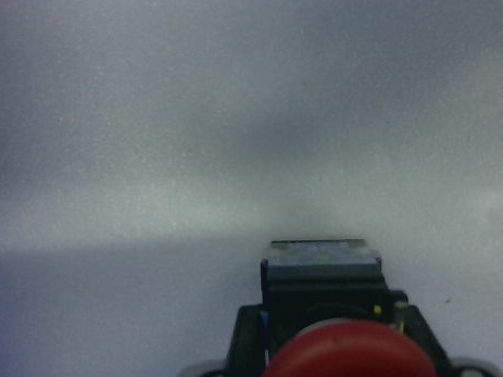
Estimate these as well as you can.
The red button at <348, 367> is located 49 millimetres from the end effector's fingertips.
